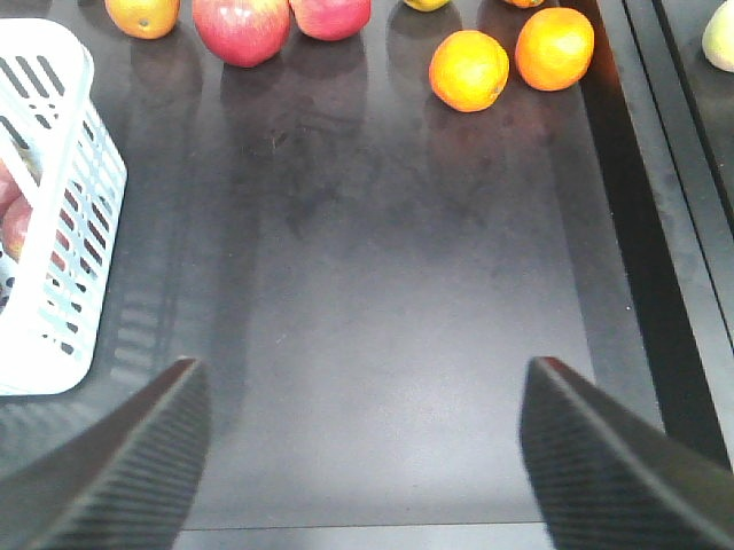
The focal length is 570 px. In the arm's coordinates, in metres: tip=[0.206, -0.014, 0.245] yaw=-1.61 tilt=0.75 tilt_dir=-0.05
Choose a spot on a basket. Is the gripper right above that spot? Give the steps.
Basket: at (52, 295)
Spot straight below the gripper: (351, 466)
Offset right in the image ~ -0.208 m
Offset up in the image ~ 0.105 m
Image right, in the arm's axes = (cos(yaw), sin(yaw)) = (cos(-1.61), sin(-1.61)) = (-0.039, -0.999)
Image up, in the arm's axes = (-sin(yaw), cos(yaw)) = (0.999, -0.039)
Move = offset right * image right + offset up * image up = -0.208 * (-0.039, -0.999) + 0.105 * (0.999, -0.039) = (0.113, 0.204) m
New position = tip + move = (0.206, -0.014) + (0.113, 0.204) = (0.319, 0.190) m
Distance to move = sqrt(0.113**2 + 0.204**2) = 0.233 m
Lined up (within 0.02 m)? 0.233 >= 0.02, so no
